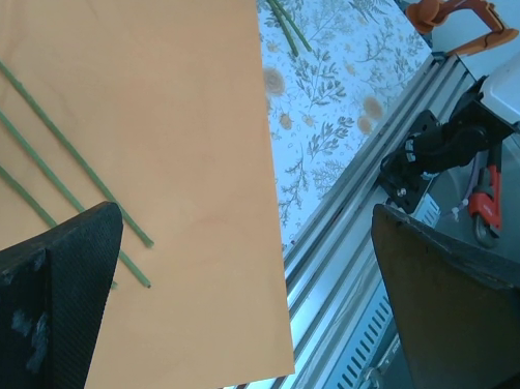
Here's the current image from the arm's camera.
Tell the distance of the fingers tips to the paper at (122, 15). Roughly is fine. -> Approx. 0.35 metres.
